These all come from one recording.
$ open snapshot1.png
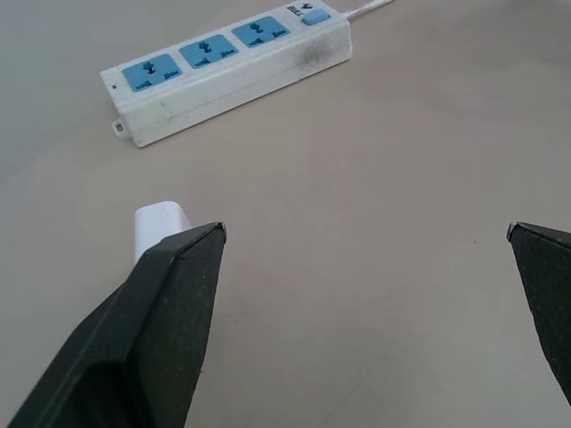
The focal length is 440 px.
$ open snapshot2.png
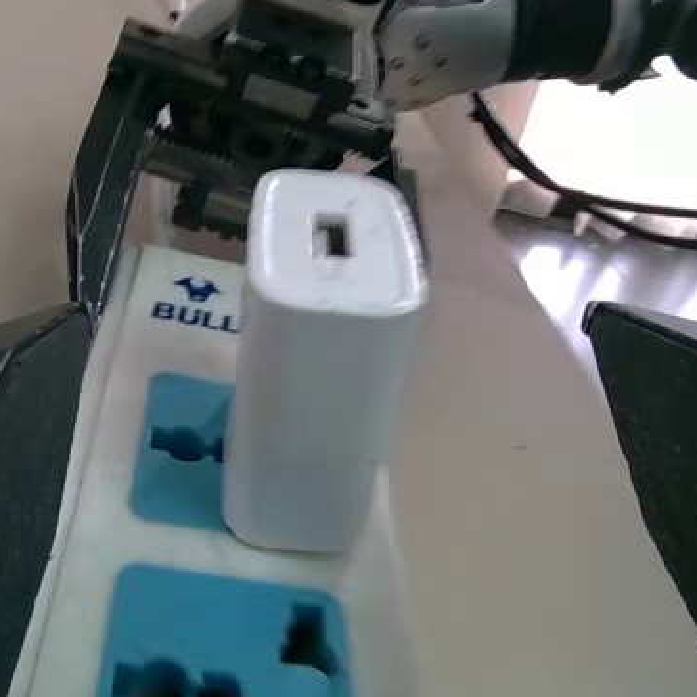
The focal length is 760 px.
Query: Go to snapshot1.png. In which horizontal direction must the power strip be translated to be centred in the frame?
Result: right
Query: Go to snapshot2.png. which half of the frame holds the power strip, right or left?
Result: left
